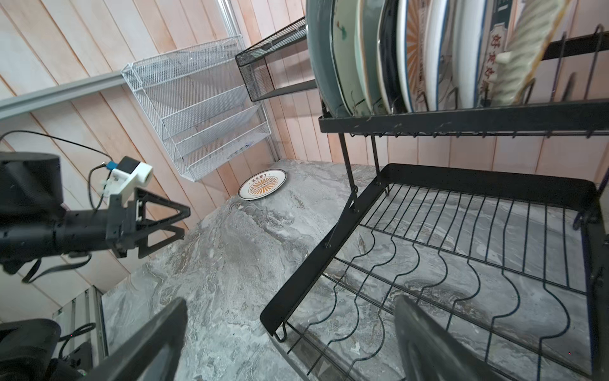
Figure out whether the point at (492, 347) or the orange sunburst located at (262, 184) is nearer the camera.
point at (492, 347)
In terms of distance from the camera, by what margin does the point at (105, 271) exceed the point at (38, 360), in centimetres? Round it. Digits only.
34
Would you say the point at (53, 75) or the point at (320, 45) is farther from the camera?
point at (53, 75)
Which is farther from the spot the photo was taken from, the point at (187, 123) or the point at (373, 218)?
point at (187, 123)
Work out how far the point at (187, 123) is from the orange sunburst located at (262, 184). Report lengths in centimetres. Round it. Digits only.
30
